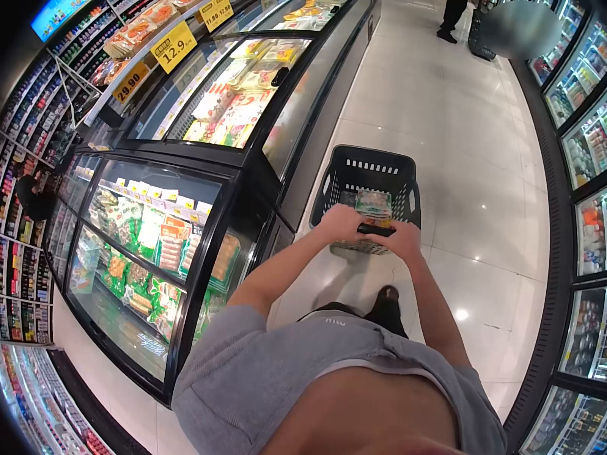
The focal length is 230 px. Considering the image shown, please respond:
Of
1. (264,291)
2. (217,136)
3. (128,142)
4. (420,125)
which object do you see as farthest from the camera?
(420,125)

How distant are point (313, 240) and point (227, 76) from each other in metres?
1.17

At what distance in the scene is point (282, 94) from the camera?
745 mm

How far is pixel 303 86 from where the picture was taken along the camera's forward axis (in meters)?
1.04

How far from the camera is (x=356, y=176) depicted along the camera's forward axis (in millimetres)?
1189

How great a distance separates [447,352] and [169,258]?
1.03 meters

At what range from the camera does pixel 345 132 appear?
4.867 feet

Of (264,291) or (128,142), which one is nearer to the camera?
(264,291)

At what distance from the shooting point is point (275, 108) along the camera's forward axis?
28.84 inches

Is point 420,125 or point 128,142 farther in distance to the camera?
point 420,125

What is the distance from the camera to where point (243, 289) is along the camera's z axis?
1.250 ft

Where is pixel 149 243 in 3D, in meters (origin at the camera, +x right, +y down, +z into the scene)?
(-0.741, 0.066, 0.941)

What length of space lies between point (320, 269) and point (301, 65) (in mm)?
1059

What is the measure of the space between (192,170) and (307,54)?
2.193ft

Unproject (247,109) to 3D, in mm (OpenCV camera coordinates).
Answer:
(-308, -625, 1101)

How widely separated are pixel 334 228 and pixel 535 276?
4.882ft

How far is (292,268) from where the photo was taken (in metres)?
0.44

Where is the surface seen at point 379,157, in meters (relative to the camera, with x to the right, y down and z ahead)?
(0.345, -0.326, 0.995)

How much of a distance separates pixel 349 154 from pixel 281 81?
46.6cm

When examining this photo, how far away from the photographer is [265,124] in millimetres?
722

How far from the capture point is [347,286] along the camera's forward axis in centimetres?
134.2

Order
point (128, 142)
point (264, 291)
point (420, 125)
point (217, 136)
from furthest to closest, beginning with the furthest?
point (420, 125), point (217, 136), point (128, 142), point (264, 291)

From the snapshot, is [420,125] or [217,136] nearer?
[217,136]
